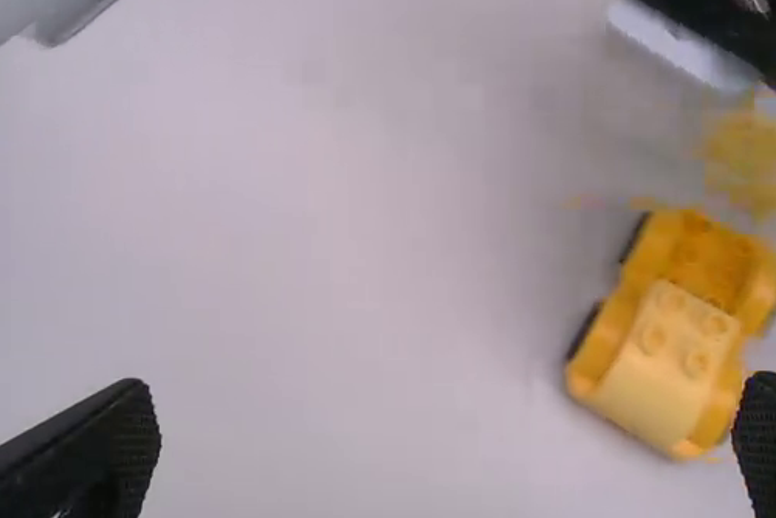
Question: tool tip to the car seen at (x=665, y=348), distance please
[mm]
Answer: roughly 136 millimeters

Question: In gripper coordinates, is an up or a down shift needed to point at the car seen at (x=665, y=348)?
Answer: down

